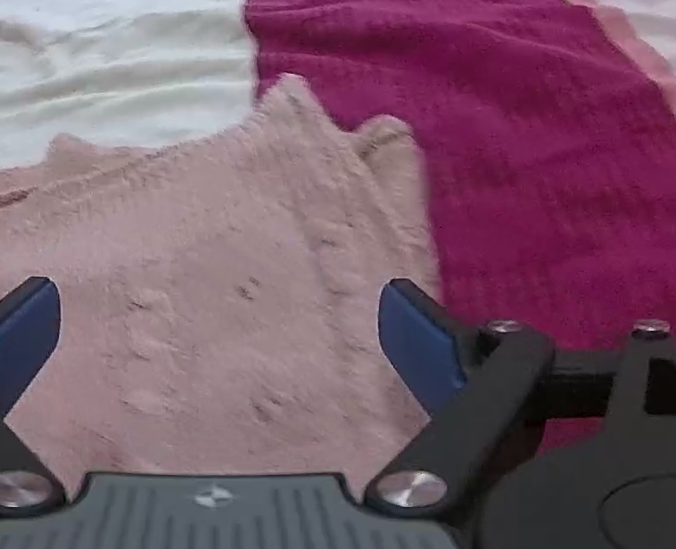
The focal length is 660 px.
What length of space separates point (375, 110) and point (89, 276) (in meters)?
0.149

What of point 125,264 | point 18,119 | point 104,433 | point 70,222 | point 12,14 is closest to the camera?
point 104,433

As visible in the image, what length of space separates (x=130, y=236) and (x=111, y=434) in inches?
3.94

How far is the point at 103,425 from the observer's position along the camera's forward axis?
203 millimetres

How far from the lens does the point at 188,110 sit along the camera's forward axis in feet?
1.130

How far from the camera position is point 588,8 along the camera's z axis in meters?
0.306

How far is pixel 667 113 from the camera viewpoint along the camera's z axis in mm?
246

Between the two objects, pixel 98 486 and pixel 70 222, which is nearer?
pixel 98 486

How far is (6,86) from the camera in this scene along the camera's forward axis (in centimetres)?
43.3

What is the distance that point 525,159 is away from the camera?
256 mm

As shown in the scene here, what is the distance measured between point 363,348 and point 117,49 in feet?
1.053

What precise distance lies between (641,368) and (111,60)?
1.345ft

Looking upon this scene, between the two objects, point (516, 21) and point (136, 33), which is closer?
point (516, 21)

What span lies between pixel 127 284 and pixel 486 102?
0.172m

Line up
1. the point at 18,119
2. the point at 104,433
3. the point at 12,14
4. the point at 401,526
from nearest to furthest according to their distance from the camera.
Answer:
the point at 401,526
the point at 104,433
the point at 18,119
the point at 12,14

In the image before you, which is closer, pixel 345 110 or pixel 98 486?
pixel 98 486

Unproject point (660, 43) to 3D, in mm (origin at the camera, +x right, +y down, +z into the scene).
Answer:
(156, -98, 273)

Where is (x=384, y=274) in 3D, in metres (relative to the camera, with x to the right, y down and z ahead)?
(0.015, 0.000, 0.218)

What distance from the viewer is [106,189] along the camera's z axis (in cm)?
30.1

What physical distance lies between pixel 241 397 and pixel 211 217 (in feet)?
0.291

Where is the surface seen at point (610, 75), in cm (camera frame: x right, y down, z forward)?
(12.2, -8.0, 26.5)

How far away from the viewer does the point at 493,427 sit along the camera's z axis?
7.5cm

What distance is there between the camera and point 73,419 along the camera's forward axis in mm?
205
